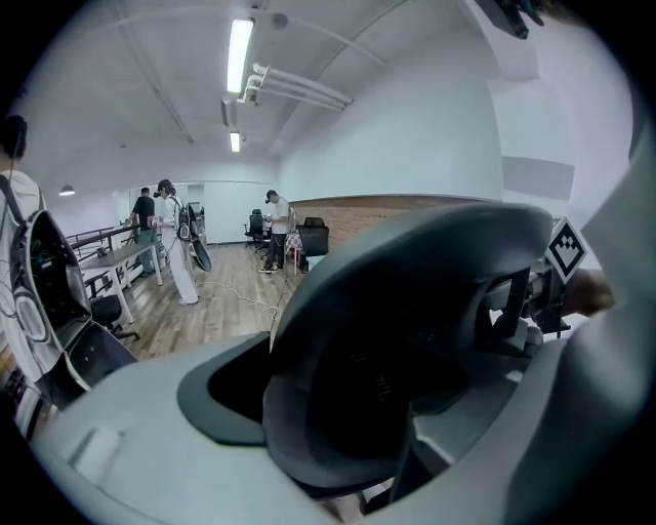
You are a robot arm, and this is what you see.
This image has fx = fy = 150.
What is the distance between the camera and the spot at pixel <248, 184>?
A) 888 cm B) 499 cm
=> B
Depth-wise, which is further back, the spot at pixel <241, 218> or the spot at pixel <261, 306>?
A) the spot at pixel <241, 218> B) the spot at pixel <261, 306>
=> A
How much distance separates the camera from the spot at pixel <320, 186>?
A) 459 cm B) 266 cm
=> B
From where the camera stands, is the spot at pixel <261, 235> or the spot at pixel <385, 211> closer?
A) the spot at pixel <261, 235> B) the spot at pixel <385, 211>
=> B
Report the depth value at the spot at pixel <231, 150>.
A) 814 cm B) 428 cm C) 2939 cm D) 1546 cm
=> B
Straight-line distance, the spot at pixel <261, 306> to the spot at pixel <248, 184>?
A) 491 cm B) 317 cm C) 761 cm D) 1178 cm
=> A
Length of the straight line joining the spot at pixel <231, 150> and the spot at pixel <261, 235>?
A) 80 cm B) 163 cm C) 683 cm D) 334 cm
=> D
